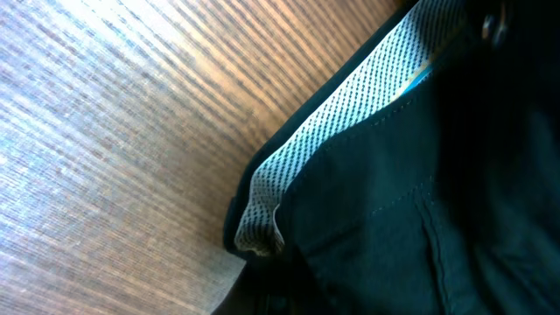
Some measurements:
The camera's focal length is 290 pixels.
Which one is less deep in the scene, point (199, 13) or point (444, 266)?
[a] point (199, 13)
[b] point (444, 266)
[a] point (199, 13)
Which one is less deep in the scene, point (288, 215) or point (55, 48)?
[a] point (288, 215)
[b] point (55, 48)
[b] point (55, 48)
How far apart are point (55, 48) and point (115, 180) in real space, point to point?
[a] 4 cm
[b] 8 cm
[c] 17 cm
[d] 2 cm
[a] 4 cm
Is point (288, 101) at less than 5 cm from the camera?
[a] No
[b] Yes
[a] No
